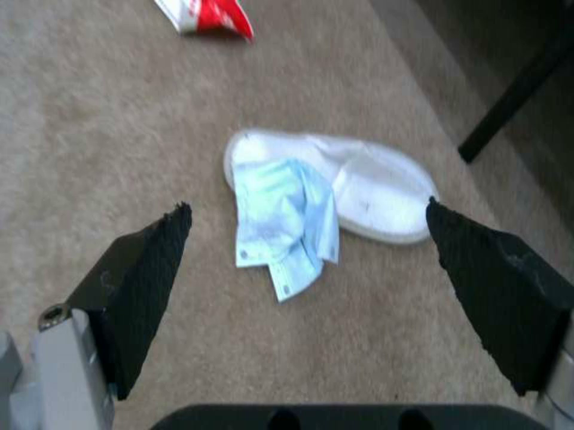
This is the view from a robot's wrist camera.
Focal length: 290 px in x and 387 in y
is pixel (110, 266) behind the blue cloth located at (284, 226) depth-wise
(Y/N)
N.
how far past pixel (137, 300) is pixel (284, 57), depth-wise
Approx. 370 mm.
Depth of pixel (343, 202) from the viewer?
Approx. 345 mm.
Which of pixel (139, 22) and pixel (231, 207) is at the front, depth-wise?
Pixel (231, 207).
From where this photo was taken, how far away is pixel (491, 98)?
Approx. 545 mm.
